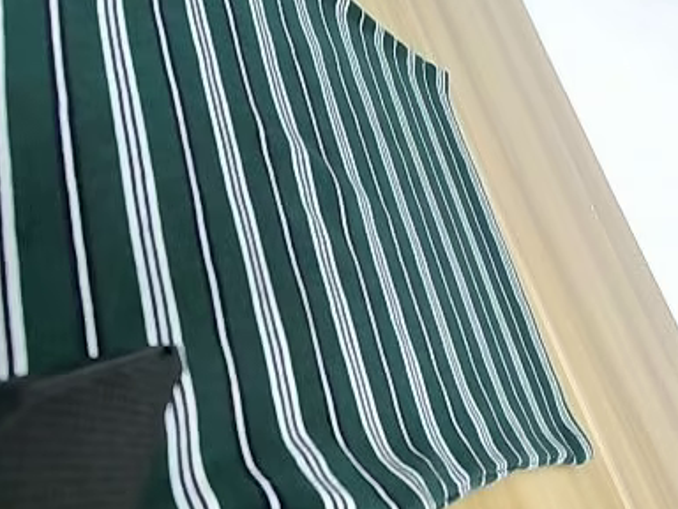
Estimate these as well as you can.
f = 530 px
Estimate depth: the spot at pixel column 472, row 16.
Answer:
That's 57 centimetres.
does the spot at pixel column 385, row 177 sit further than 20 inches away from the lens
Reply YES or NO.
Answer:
NO.
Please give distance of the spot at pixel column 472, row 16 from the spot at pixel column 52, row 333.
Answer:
Roughly 55 centimetres in a straight line.
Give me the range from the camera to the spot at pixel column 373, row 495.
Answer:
18 centimetres, roughly.
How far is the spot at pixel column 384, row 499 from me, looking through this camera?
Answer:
The spot at pixel column 384, row 499 sits about 18 centimetres away.
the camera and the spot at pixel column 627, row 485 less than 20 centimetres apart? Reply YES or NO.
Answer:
NO.
